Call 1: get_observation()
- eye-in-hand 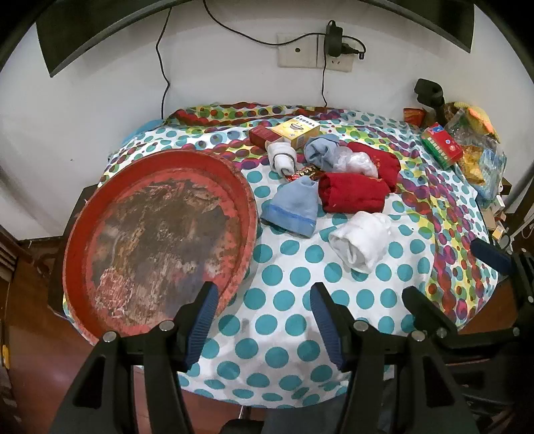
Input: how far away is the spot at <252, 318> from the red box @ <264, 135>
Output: 0.291 m
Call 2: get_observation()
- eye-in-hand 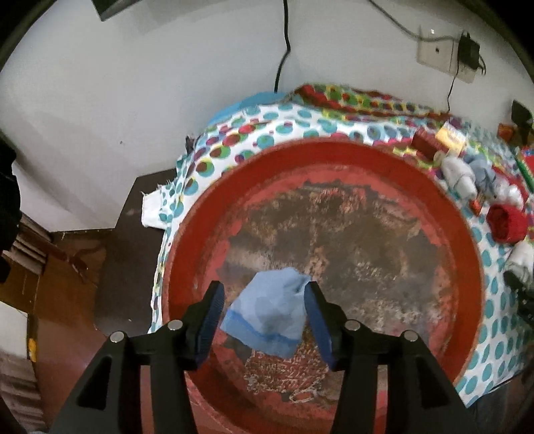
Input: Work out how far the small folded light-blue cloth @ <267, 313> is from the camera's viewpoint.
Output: 0.145 m
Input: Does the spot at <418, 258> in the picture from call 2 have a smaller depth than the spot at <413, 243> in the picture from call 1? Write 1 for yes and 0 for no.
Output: 1
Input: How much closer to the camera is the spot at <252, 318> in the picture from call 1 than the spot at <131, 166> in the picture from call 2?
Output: 0.327 m
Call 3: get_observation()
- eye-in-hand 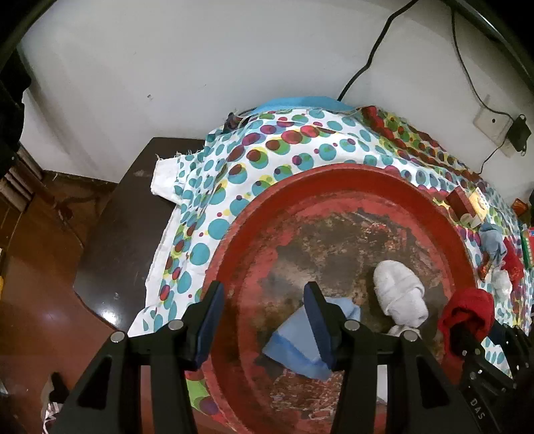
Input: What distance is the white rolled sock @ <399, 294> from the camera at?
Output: 0.143 m
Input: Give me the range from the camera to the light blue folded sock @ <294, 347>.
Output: 0.139 m
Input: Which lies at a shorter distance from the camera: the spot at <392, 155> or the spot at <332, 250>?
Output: the spot at <332, 250>
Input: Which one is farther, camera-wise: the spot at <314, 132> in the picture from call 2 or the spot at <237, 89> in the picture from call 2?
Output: the spot at <237, 89> in the picture from call 2
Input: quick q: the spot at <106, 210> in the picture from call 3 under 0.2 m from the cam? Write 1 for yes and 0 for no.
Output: 0
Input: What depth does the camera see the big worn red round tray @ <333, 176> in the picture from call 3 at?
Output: 0.216 m
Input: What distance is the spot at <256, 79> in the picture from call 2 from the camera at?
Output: 0.313 m
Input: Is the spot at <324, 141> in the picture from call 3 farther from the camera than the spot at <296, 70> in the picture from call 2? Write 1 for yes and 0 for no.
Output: 0
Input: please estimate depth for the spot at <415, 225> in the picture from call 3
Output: 0.221 m
